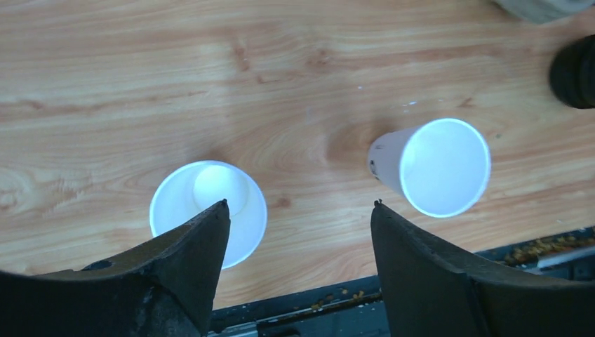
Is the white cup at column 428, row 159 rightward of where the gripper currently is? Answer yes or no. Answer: yes
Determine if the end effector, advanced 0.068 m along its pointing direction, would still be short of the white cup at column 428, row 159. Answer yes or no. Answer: yes
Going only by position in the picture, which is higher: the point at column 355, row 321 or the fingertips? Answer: the fingertips
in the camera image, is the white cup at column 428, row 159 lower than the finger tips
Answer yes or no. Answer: no
